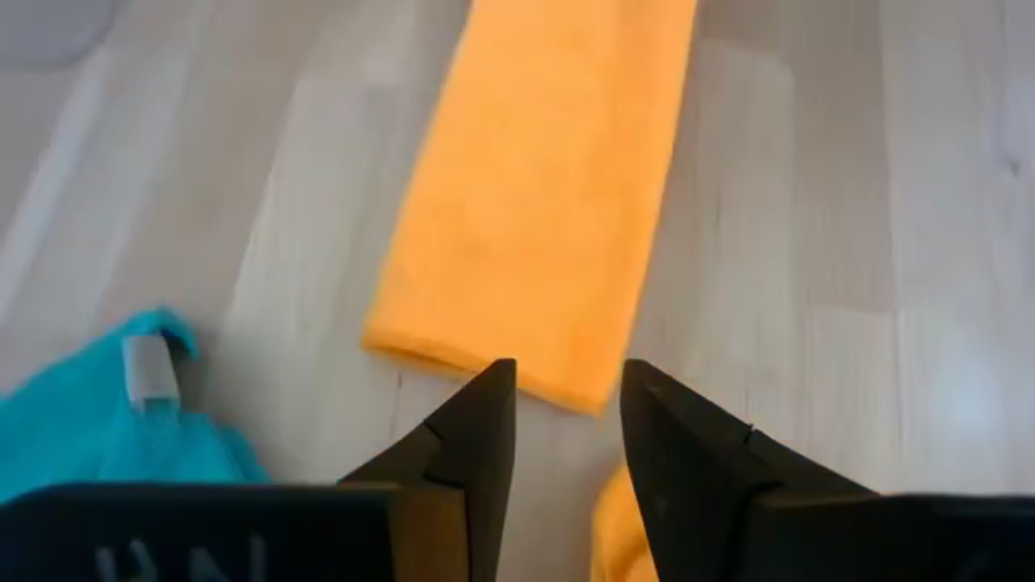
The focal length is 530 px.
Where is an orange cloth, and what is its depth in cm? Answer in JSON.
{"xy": [515, 265], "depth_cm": 20.4}
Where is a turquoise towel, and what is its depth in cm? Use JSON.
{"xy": [76, 435], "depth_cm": 15.9}
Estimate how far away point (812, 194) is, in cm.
24.2
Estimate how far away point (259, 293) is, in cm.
21.0
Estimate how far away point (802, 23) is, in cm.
27.0
